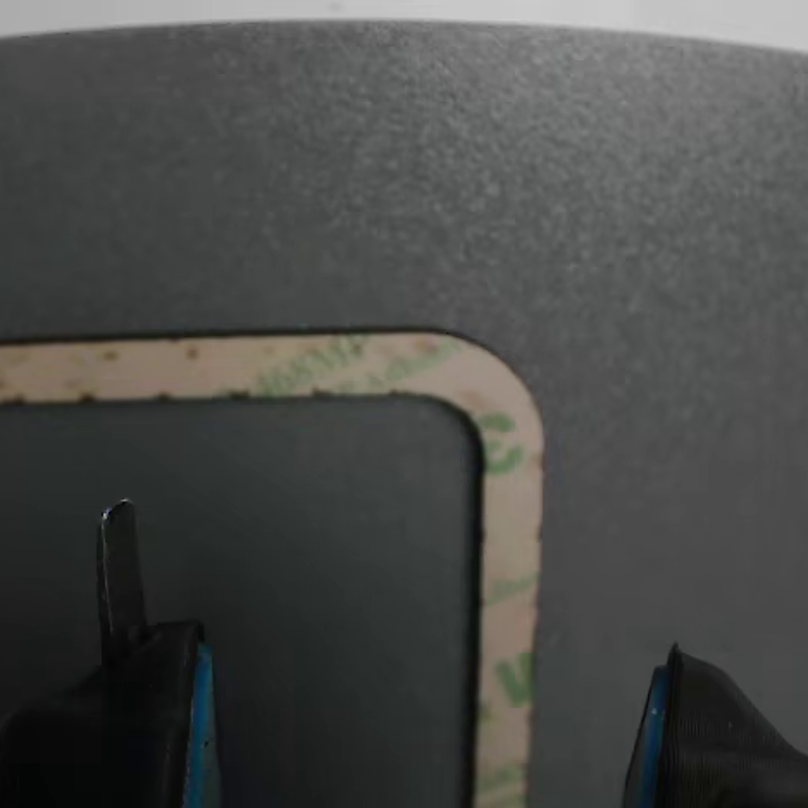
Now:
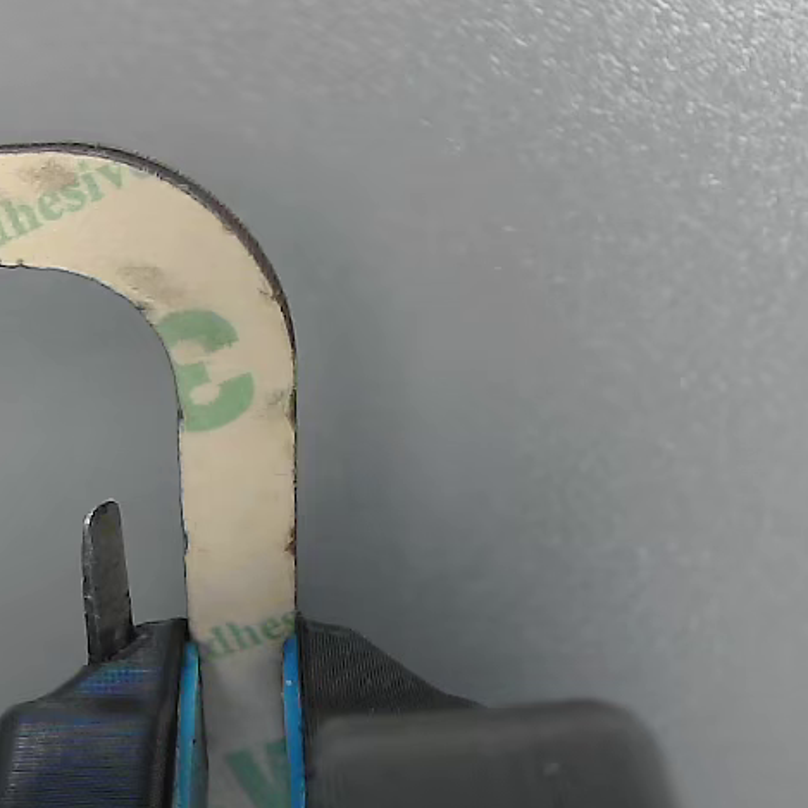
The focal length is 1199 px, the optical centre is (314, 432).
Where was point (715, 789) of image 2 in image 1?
out of view
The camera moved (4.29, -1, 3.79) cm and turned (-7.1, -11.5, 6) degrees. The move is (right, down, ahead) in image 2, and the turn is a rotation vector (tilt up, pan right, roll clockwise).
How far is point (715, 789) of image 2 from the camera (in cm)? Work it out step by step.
In image 1: out of view, so can't triangulate
Depth by eye ≈ 20.9 cm
